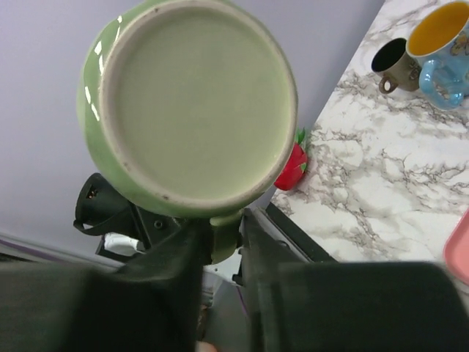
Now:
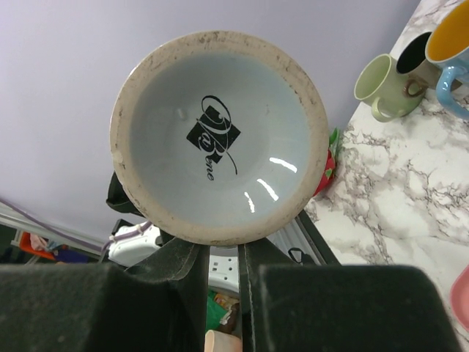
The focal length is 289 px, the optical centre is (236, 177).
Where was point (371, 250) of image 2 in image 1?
[356, 231]
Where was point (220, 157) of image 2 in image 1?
moved
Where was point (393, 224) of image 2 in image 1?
[375, 205]
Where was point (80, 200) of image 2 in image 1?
[26, 199]
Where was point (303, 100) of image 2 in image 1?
moved
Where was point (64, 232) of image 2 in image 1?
[1, 239]
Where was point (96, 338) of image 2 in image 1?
on the gripper
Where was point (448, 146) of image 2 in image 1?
[418, 134]
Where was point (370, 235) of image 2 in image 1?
[352, 218]
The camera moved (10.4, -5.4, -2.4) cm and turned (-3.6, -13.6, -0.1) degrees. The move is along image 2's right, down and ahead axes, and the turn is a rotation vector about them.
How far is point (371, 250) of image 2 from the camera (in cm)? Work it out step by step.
In image 1: (356, 231)
Lens distortion: small
Without the rotation = (356, 231) rotated by (3.6, 13.6, 0.1) degrees = (445, 219)
Parallax in x = 445 − 371 = 74 px
Pixels from centre = 445 − 236 = 209 px
Depth = (focal length × move right − pixels from centre × move ahead) / parallax = (289 × 10.4 − 209 × (-2.4)) / 74 = (3005.6 − (-501.6)) / 74 = 3507.2 / 74 = 47.4 cm
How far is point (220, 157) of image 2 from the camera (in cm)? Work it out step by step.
In image 1: it moved, so can't triangulate
Estimated depth ≈ 8.9 cm
